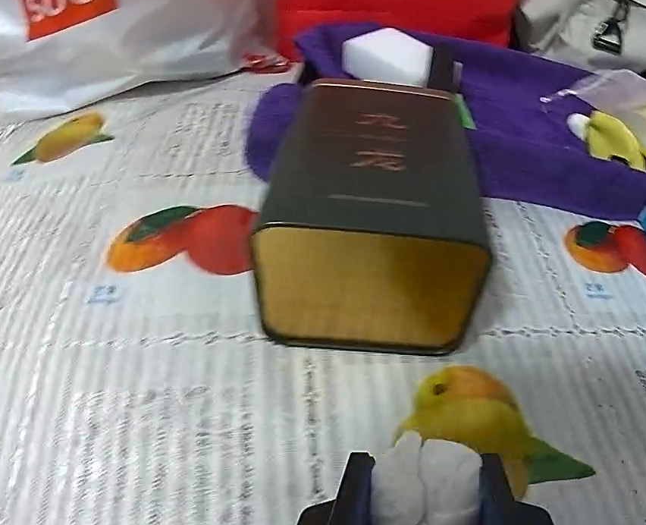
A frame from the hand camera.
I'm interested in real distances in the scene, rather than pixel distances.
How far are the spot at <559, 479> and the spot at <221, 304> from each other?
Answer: Approximately 15.7cm
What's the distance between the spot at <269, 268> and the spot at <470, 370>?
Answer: Approximately 9.0cm
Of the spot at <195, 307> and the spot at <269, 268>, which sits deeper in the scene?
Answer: The spot at <195, 307>
